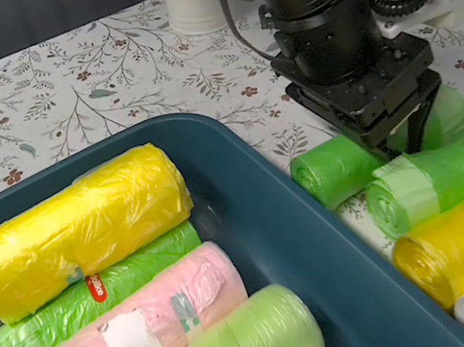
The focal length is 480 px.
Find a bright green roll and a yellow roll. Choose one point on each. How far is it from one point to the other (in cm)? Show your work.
Bright green roll: pixel (426, 181), depth ≈ 31.9 cm
Yellow roll: pixel (129, 199), depth ≈ 29.9 cm
Offset in the image plane ≈ 19.4 cm
Depth offset = 31.9 − 29.9 = 2.0 cm
Total distance = √(offset in the image plane² + depth offset²) = √(19.4² + 2.0²) = 19.5 cm
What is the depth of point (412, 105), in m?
0.314
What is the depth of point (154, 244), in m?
0.313
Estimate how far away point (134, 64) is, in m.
0.590
